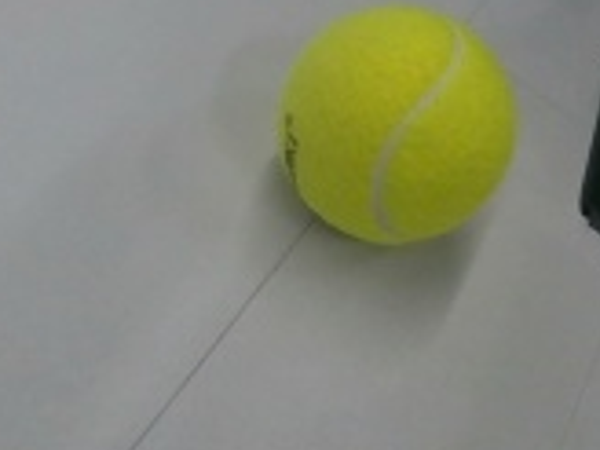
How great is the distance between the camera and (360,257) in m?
0.24

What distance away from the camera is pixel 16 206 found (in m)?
0.22

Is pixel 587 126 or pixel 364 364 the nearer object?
pixel 364 364

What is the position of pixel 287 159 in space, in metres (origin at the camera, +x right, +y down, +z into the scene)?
(-0.004, -0.019, 0.223)

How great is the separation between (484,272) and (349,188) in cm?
6.8

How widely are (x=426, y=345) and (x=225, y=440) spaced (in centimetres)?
6.6

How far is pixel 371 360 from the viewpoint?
0.23 metres

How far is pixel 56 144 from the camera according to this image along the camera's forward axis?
9.10 inches

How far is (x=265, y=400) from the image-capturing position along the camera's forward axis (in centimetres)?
21.2

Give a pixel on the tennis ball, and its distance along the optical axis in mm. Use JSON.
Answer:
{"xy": [400, 122], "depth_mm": 199}

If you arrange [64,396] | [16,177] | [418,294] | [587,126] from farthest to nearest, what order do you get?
[587,126], [418,294], [16,177], [64,396]

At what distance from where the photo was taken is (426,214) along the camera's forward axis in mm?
210

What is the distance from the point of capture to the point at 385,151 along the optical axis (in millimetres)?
201

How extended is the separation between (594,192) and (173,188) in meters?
0.15

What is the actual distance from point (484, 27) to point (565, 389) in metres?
0.15

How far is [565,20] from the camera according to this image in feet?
1.10

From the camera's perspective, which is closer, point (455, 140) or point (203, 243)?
point (455, 140)

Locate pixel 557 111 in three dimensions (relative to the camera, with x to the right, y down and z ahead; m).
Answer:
(0.096, -0.043, 0.304)
